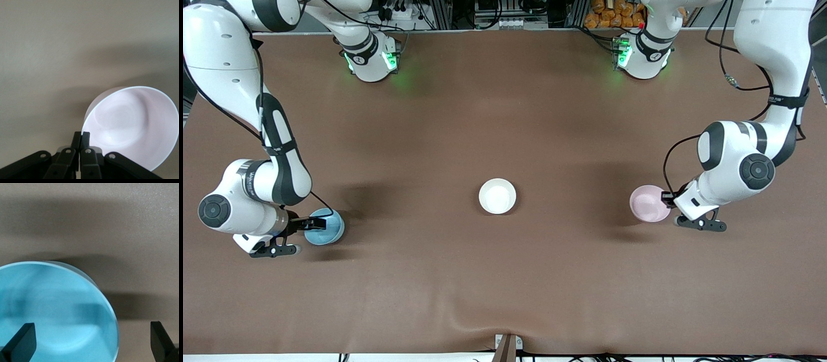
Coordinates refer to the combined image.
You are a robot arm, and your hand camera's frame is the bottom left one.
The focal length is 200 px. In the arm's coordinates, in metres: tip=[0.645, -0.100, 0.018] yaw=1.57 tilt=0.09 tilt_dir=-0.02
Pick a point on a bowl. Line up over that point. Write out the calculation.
Bowl: at (37, 318)
Where the gripper would land: (94, 314)
Error right in the image ≈ -0.057 m
Error up in the image ≈ -0.006 m
Image right, in the arm's axes = (cos(yaw), sin(yaw)) = (cos(1.57), sin(1.57)) = (0.001, 1.000)
Image up, in the arm's axes = (-sin(yaw), cos(yaw)) = (-1.000, 0.001)
Move = error right * image right + error up * image up = -0.057 * (0.001, 1.000) + (-0.006) * (-1.000, 0.001) = (0.006, -0.057) m
Goal = tip + move = (0.645, -0.100) + (0.006, -0.057) = (0.651, -0.157) m
Length of the move = sqrt(0.006^2 + (-0.057)^2) = 0.057 m
Lined up already (within 0.02 m)? 0.057 >= 0.02, so no
